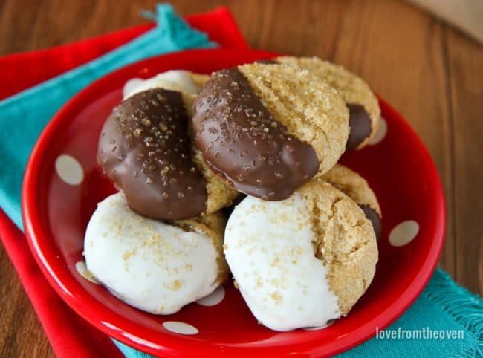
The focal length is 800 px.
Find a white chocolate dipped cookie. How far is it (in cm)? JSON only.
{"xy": [301, 256], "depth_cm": 29.0}
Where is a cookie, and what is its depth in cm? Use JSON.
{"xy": [269, 128], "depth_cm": 29.0}
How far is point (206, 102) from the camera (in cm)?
30.0
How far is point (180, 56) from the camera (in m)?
0.373
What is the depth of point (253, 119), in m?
0.292
